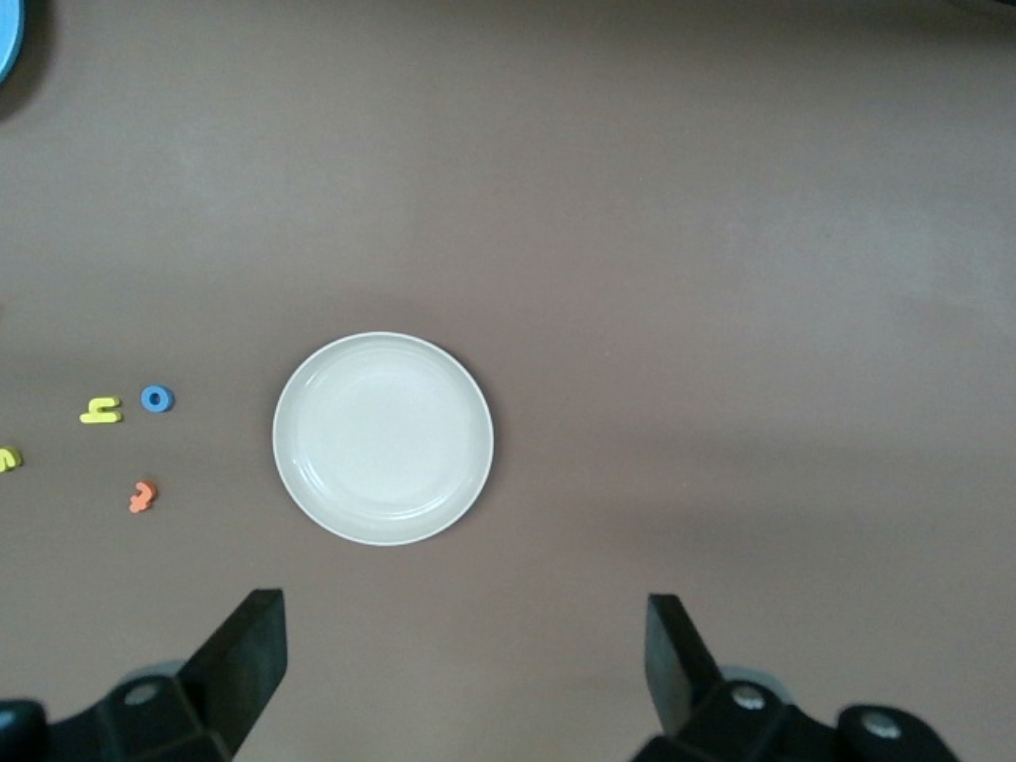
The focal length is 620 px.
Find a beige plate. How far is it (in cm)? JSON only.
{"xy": [384, 438], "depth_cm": 57.3}
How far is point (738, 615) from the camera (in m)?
0.608
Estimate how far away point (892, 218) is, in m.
0.552
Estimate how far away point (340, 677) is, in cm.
61.6
